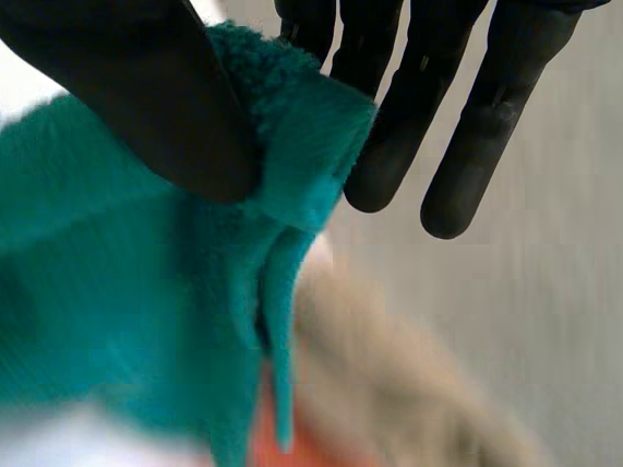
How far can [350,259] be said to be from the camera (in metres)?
0.668

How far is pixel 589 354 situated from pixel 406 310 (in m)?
0.256

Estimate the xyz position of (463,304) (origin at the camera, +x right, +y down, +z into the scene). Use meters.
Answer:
(0.223, 0.105, 0.634)

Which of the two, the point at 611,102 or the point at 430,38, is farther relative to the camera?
the point at 611,102

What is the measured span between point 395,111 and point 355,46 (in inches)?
1.06

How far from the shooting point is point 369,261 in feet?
2.164

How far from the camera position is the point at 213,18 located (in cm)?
60.5

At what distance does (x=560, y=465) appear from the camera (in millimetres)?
647

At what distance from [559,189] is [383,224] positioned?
0.237m

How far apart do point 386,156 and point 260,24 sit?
57.0cm

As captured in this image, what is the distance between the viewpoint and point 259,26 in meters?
0.628

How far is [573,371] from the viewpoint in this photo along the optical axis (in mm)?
610

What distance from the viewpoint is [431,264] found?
63.4 cm

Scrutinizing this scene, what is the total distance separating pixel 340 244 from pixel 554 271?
0.301 m

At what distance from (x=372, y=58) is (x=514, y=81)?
4.8 centimetres

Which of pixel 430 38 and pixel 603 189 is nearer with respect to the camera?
pixel 430 38

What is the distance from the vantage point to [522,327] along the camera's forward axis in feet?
2.024

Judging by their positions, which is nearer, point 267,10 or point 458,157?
point 458,157

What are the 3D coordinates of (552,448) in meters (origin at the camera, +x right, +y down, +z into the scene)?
(0.361, 0.322, 0.645)

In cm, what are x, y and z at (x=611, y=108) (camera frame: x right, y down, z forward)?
(37.2, -15.5, 52.4)

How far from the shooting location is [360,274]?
2.194 feet
